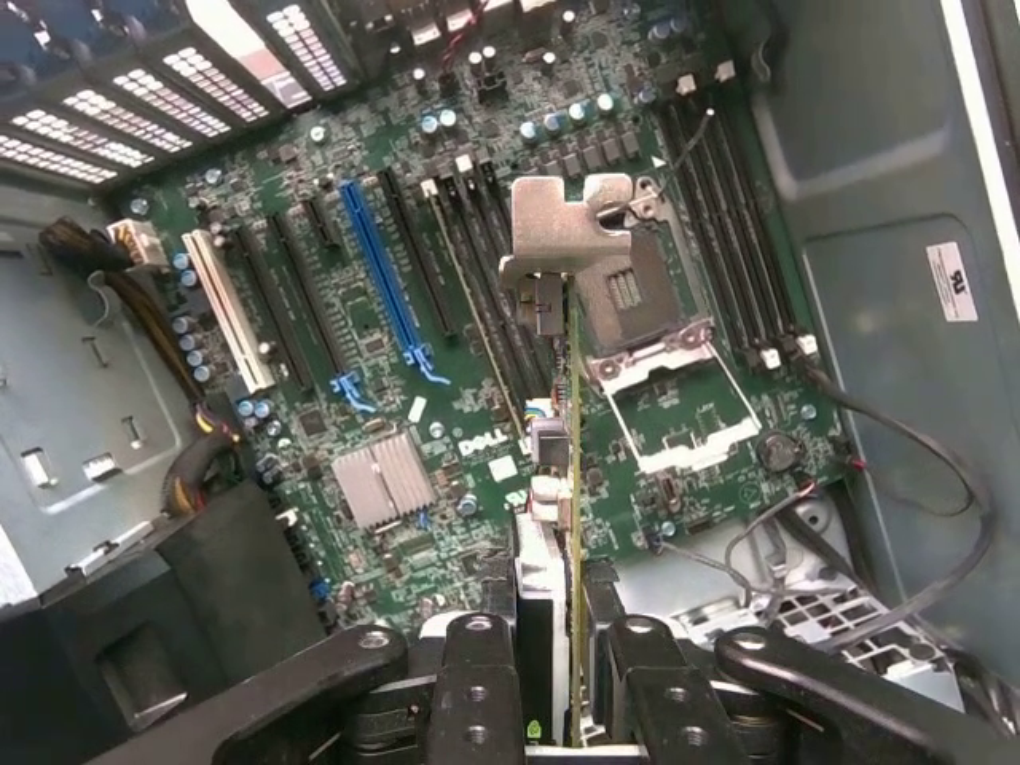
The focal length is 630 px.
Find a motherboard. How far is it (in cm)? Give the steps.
Pixel: (335, 243)
Edges: (239, 420), (774, 198)
Size in the image = √((774 − 239)² + (420 − 198)²) = 579 px
True size ≈ 30.8 cm
Distance from the camera = focal length × true size / size in the image = 630 × 30.8 / 579 = 33.5 cm
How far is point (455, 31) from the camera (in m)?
0.300
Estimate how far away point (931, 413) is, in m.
0.270
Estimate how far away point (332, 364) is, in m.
0.327
